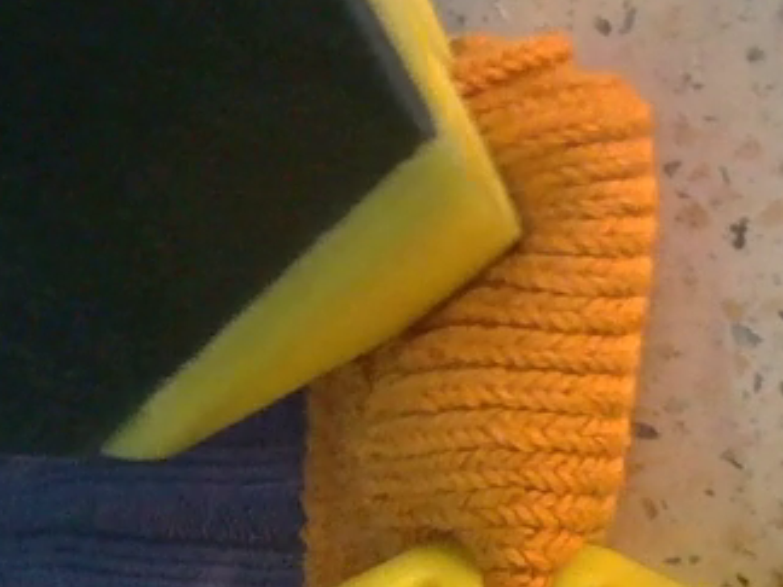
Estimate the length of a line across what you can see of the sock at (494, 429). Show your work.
True size ≈ 3.3 cm
Opposite edges: (310, 389), (624, 457)
Size in the image = √((624 − 310)² + (457 − 389)²) = 321 px
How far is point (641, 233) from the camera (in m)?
0.089
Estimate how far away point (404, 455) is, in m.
0.089
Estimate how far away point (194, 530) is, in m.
0.127
